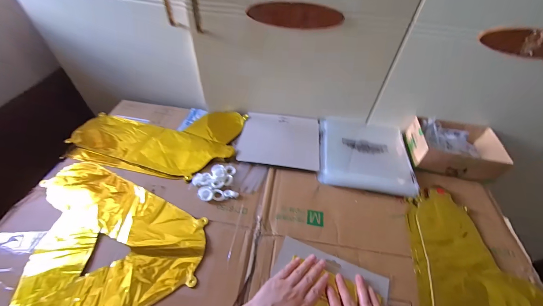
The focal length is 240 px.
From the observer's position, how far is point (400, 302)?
1.322ft

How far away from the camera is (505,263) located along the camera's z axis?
45.7cm

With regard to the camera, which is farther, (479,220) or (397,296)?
(479,220)

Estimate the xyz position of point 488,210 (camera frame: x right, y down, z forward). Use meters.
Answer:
(0.472, 0.125, 0.522)

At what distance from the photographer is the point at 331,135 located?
642 millimetres

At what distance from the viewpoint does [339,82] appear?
28.75 inches

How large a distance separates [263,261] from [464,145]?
59.8 centimetres

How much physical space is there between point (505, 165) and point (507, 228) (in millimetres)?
133

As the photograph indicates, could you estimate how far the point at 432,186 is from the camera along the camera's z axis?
0.566m

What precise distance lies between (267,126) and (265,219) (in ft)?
0.855

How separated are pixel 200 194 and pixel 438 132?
601 millimetres

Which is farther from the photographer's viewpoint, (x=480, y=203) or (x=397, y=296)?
(x=480, y=203)

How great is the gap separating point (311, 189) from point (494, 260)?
0.365m

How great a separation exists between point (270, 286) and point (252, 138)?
1.135 ft

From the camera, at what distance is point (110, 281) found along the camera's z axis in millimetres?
395

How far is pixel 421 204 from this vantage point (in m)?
0.521

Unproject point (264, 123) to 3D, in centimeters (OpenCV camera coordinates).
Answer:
(-1.8, -8.1, 65.4)

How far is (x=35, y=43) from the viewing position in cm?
81.0

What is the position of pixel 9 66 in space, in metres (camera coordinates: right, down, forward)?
(-0.797, -0.261, 0.729)

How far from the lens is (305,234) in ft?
1.549

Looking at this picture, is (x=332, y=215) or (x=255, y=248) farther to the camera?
(x=332, y=215)
